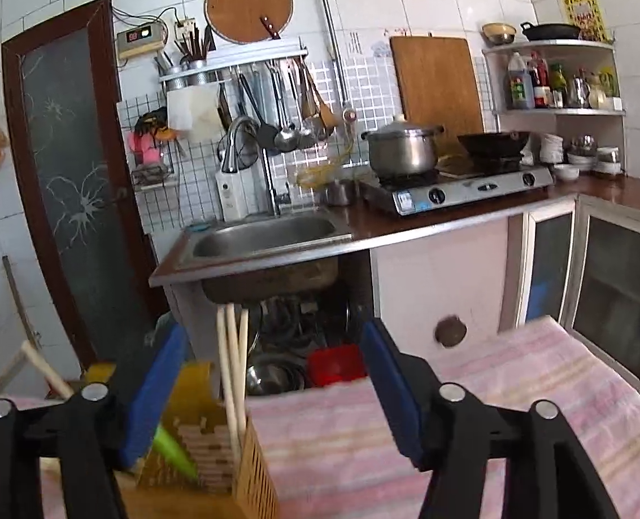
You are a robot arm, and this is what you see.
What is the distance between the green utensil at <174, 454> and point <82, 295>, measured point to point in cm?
162.6 cm.
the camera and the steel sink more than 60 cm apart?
Yes.
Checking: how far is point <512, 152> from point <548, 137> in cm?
57.8 cm.
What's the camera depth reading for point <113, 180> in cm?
128.1 cm.
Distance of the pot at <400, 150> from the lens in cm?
105.8 cm.
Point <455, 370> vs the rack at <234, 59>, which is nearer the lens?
Point <455, 370>.
